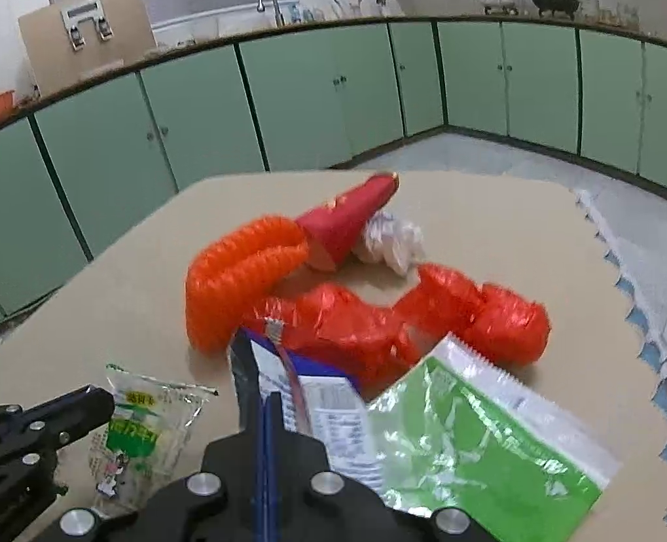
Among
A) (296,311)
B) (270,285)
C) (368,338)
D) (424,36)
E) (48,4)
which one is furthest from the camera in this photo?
(424,36)

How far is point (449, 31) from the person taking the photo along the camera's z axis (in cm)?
204.0

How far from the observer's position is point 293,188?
19.68 inches

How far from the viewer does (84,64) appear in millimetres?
1265

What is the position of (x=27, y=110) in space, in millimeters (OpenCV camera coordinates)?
(-1038, -610, 1034)

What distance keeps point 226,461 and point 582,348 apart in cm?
22.9

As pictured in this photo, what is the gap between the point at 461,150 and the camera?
2128 millimetres

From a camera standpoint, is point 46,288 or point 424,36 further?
point 424,36

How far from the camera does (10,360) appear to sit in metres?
0.284

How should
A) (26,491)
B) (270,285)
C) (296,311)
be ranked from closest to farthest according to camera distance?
(26,491)
(296,311)
(270,285)

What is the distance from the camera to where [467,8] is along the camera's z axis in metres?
2.277

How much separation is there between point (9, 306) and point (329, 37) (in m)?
1.853

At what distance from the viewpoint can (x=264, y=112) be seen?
1648 mm

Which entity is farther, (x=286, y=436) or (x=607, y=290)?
(x=607, y=290)

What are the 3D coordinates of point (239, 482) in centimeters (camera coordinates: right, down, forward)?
(-2.0, 4.8, 8.1)

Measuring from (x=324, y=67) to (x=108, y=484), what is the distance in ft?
6.310

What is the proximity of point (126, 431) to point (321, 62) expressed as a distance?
189.2 centimetres

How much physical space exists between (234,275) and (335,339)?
0.078 m

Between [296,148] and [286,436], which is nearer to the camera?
[286,436]

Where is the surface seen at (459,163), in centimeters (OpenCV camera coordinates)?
(65.5, -54.6, 193.5)

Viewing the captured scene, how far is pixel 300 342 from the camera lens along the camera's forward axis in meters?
0.215

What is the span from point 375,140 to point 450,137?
1.893ft

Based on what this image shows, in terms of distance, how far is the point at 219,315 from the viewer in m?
0.241
